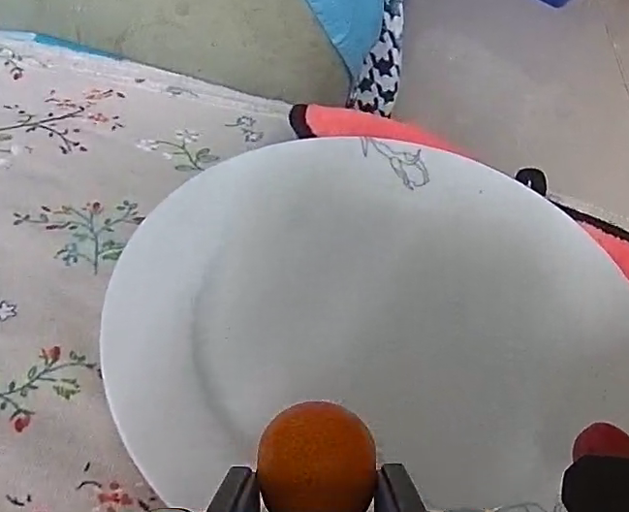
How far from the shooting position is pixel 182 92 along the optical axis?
0.379 m

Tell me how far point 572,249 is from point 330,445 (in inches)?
7.58

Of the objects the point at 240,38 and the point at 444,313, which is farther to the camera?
the point at 240,38

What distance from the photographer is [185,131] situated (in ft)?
1.180

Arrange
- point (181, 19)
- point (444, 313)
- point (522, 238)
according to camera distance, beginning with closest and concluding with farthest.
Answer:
point (444, 313), point (522, 238), point (181, 19)

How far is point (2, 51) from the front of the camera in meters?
0.368

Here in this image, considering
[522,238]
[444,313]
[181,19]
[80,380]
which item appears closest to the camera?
[80,380]

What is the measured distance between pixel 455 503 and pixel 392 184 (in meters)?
0.145

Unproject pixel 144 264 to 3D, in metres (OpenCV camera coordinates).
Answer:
(-0.062, 0.003, 0.259)

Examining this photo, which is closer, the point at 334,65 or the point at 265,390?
the point at 265,390

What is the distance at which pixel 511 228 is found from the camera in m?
0.306

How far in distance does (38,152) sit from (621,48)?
1.598 m

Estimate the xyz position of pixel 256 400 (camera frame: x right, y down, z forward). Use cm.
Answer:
(-1.9, 4.7, 23.2)

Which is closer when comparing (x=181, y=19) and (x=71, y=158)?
(x=71, y=158)

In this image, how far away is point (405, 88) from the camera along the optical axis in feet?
3.810

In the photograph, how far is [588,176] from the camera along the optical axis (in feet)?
3.582

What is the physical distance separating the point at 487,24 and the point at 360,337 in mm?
1355

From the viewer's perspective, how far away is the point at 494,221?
0.308m

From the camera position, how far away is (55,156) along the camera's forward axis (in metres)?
0.320

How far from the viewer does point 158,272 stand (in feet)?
0.847

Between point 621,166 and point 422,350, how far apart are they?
1.021 m

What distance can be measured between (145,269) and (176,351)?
0.119 feet

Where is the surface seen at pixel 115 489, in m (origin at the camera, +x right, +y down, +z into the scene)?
(-0.060, 0.069, 0.202)
